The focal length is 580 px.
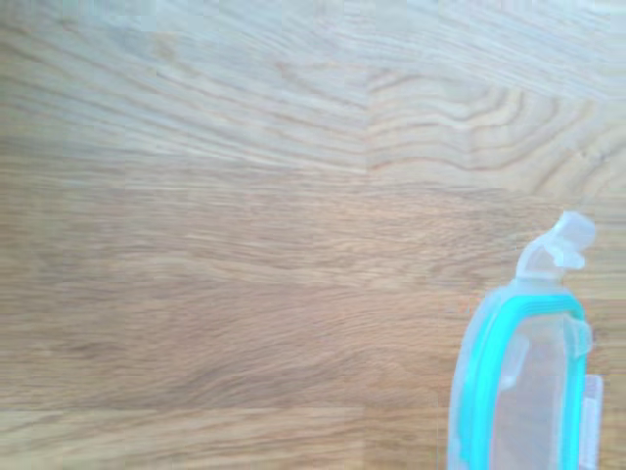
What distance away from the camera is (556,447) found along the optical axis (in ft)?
0.877

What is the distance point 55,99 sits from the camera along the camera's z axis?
0.750 feet

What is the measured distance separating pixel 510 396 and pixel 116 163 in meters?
0.194

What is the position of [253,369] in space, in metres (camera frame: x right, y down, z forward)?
(-0.027, 0.053, 0.236)

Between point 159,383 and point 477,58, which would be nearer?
point 159,383

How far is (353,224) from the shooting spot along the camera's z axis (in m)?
0.257

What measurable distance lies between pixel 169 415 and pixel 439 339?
118 millimetres

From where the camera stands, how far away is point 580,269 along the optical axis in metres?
0.287

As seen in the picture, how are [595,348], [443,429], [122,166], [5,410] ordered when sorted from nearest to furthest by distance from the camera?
[5,410] < [122,166] < [443,429] < [595,348]

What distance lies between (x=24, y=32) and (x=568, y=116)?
0.821ft

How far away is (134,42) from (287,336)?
135 mm

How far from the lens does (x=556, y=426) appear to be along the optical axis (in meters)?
0.269

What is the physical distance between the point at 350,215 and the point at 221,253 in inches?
2.31

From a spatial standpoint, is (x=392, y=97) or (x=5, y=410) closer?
(x=5, y=410)

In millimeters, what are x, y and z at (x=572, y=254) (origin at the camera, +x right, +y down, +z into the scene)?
(122, 8, 287)

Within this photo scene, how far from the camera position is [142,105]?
0.238m

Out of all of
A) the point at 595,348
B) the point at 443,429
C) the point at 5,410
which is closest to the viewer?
the point at 5,410

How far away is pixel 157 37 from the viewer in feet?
0.799

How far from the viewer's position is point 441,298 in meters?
0.264

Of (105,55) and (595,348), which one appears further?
(595,348)

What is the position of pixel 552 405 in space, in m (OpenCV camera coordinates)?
(0.105, 0.076, 0.269)

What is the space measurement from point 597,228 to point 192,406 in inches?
8.25

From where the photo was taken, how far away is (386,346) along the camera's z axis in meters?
0.253
